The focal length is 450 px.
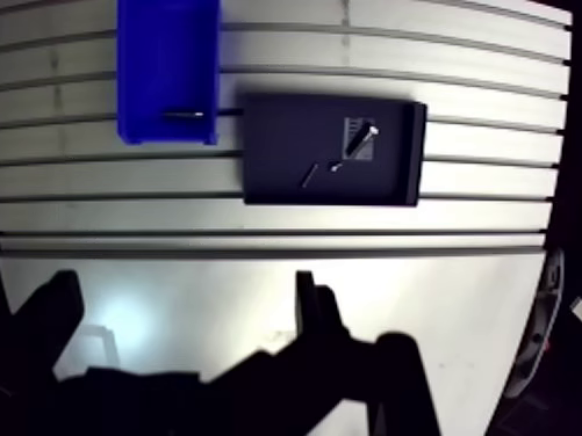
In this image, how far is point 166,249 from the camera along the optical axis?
0.55 meters

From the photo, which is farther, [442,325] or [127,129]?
[442,325]

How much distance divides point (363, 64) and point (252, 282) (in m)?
0.30

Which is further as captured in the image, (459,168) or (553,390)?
(553,390)

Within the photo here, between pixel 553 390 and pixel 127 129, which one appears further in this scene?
pixel 553 390

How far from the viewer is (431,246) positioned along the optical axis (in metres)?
0.58

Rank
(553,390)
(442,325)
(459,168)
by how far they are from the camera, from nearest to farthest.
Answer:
(459,168), (442,325), (553,390)

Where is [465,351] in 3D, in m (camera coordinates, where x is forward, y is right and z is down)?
(0.634, 0.274, 0.206)

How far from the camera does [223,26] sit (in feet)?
1.55

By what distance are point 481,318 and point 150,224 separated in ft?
1.61

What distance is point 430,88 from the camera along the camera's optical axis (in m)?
0.51

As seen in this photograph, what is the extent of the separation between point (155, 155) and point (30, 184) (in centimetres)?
17.6

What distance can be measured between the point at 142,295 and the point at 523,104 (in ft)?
1.86

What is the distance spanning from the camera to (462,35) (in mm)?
490

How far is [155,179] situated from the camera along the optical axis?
1.701 feet

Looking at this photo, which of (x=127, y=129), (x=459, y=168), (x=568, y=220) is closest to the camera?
(x=127, y=129)

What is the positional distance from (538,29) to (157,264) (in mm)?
594

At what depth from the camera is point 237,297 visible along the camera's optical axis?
567 millimetres

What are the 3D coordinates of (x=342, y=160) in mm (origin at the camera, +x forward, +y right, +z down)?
(525, 61, -68)

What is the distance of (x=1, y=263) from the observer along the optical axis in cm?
51.8

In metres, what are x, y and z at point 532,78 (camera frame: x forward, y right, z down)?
(0.513, 0.326, -0.188)

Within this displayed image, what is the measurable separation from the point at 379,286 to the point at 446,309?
0.12m

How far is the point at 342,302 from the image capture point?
1.926 ft
